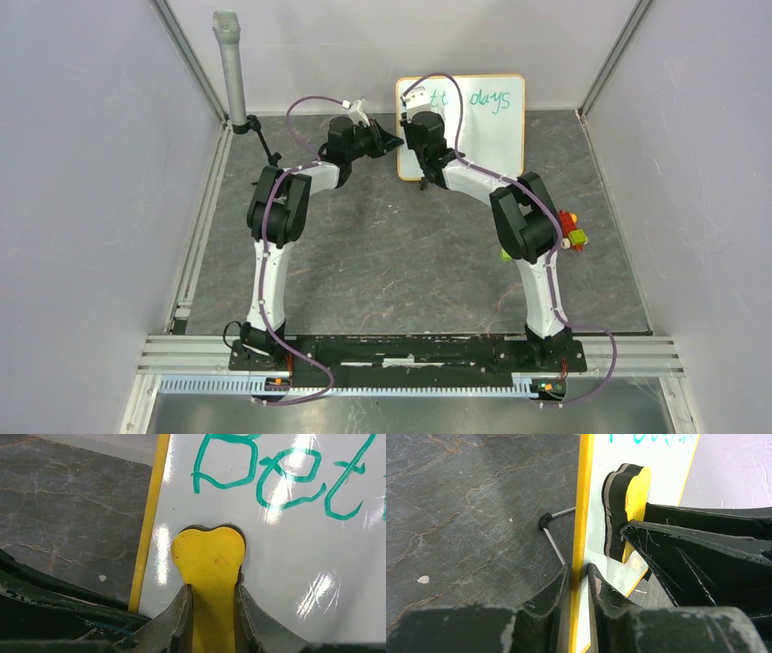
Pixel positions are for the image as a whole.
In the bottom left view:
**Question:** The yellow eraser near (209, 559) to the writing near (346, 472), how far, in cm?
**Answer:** 8.5cm

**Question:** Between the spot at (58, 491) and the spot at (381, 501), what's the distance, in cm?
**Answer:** 31.4cm

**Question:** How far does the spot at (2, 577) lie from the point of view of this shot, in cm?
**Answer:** 11.7cm

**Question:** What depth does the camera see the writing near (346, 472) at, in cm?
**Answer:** 14.3cm

